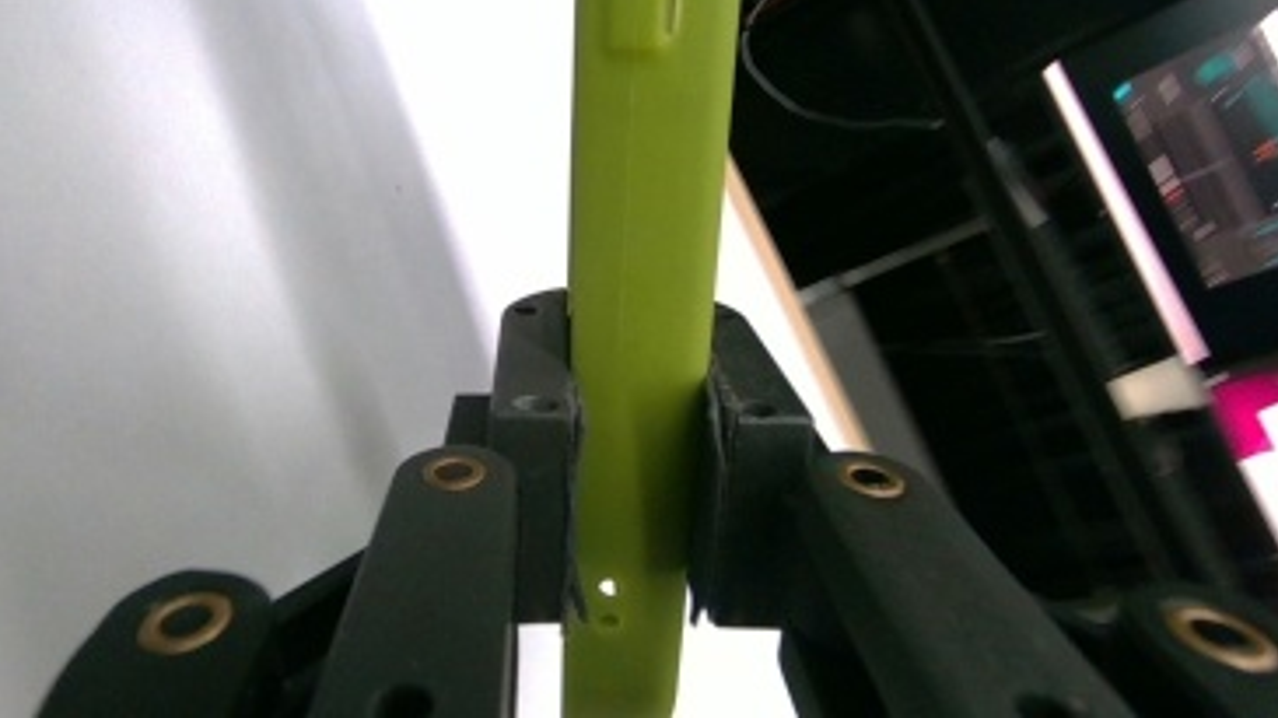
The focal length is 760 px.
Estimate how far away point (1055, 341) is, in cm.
110.4
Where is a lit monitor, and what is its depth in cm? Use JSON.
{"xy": [1216, 141], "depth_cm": 125.6}
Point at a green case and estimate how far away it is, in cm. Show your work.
Position in the image: (646, 229)
Opposite edges: (568, 294), (712, 299)
Size in pixels = √((712 − 568)² + (299 − 294)²) = 144 px
Real size ≈ 1.5 cm
Distance from the camera = focal length × real size / size in pixels = 760 × 1.5 / 144 = 7.9 cm
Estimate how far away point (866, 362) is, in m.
1.673
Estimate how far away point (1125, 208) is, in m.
1.354
